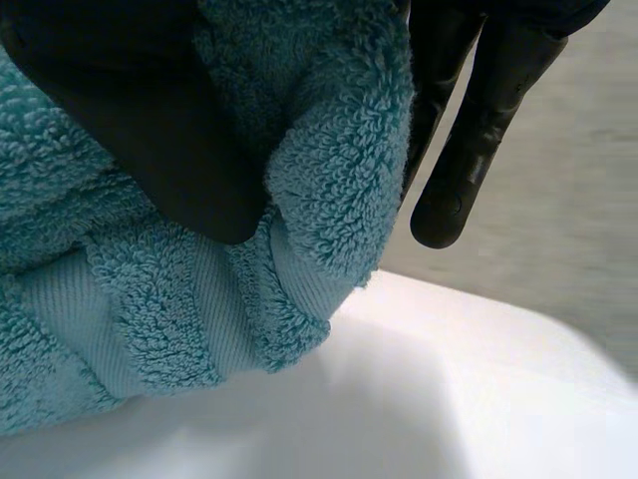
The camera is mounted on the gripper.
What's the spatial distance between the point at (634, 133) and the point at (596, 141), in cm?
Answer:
3.6 cm
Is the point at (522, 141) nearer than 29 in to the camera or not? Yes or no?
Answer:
yes
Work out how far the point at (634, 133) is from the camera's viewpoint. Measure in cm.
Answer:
41.1 cm
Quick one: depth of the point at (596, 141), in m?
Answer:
0.418 m
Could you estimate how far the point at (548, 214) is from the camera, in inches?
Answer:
17.3 in
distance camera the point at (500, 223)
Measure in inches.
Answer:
17.7 in
